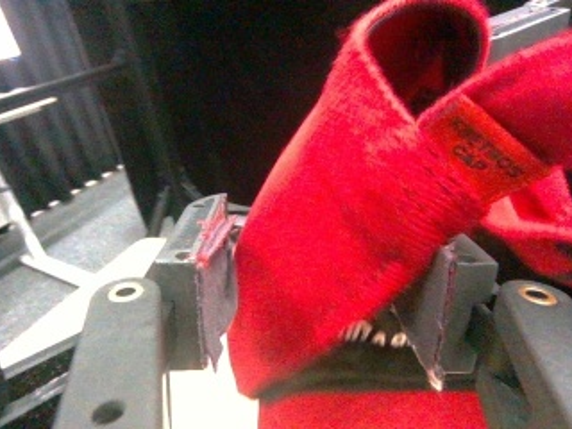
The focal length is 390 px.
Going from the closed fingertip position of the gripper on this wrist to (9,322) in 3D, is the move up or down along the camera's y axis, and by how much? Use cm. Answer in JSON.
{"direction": "down", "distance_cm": 40.1}

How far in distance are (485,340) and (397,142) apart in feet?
0.143

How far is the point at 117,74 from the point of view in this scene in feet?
4.275

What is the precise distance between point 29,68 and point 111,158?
683 millimetres

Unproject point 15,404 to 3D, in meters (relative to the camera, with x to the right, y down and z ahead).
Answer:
(-0.043, 0.030, 0.060)

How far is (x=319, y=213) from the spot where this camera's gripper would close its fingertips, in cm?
1.3

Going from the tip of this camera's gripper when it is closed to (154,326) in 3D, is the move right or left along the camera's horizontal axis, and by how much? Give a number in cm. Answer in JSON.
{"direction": "left", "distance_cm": 2.6}

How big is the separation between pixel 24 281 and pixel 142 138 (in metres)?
0.831

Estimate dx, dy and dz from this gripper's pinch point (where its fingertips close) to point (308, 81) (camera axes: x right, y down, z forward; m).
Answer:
(0.063, -0.425, 1.106)

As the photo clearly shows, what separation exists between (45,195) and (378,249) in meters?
2.474

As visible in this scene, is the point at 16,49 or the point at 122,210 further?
the point at 122,210

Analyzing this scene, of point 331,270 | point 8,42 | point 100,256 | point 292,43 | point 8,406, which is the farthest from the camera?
point 100,256

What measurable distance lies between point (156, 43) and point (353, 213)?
4.908 feet

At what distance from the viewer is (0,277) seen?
167.5 centimetres

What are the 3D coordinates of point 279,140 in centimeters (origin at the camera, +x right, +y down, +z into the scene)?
(-2.4, -26.4, 138.8)

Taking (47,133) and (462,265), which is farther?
(47,133)

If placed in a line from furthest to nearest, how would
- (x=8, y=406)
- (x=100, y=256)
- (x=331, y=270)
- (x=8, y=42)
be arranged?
1. (x=100, y=256)
2. (x=8, y=42)
3. (x=331, y=270)
4. (x=8, y=406)

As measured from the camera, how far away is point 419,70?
11.4 centimetres

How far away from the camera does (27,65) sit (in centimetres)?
192.0

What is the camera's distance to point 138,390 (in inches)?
1.96

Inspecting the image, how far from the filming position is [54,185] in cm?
217.5

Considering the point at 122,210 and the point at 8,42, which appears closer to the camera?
the point at 8,42

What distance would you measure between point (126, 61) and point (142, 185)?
0.485 m

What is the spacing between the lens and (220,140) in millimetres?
1509

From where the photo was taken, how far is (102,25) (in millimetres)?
1280

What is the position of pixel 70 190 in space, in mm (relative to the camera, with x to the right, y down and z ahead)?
(-1290, -144, 2269)

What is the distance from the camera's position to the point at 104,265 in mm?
1656
